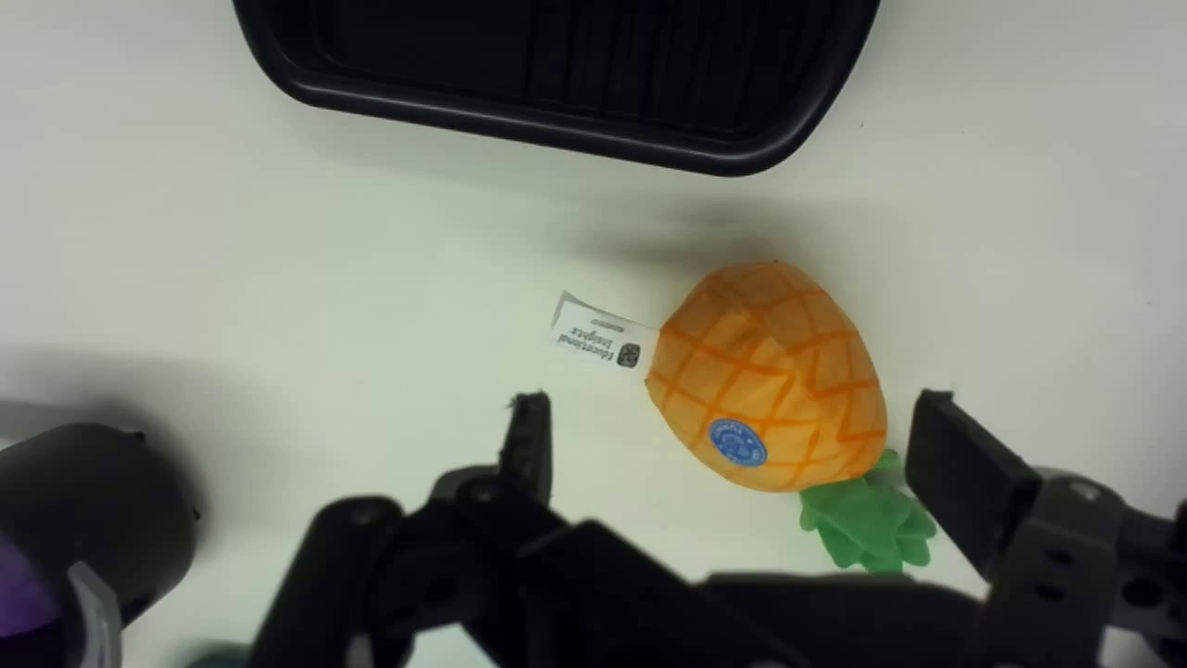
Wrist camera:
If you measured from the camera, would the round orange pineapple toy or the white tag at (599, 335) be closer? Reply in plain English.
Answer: In the depth comparison of the round orange pineapple toy and the white tag at (599, 335), the closer one is the round orange pineapple toy.
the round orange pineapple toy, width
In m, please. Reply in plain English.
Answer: The round orange pineapple toy measures 0.089 m across.
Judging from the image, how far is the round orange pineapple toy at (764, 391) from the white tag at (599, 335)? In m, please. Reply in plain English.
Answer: The Euclidean distance from the round orange pineapple toy at (764, 391) to the white tag at (599, 335) measures 0.119 m.
